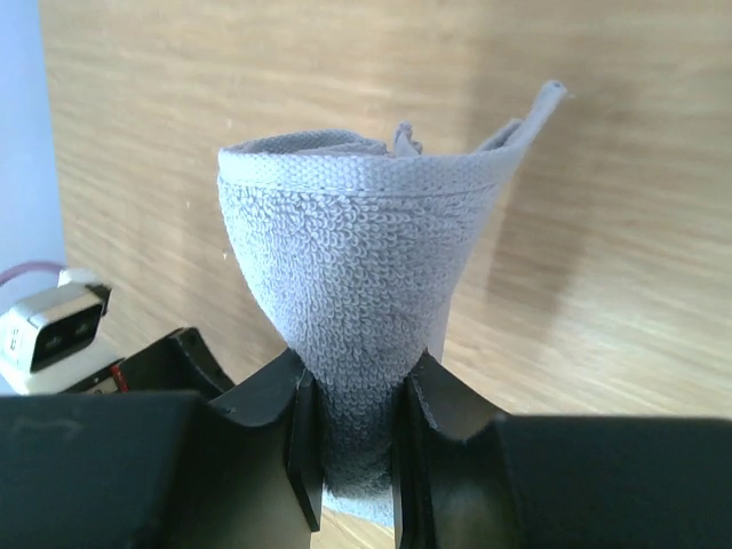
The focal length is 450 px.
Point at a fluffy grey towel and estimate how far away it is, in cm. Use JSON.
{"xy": [355, 233], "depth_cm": 8.5}
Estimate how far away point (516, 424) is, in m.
0.035
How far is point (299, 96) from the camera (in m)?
0.310
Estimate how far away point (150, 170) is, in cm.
43.7
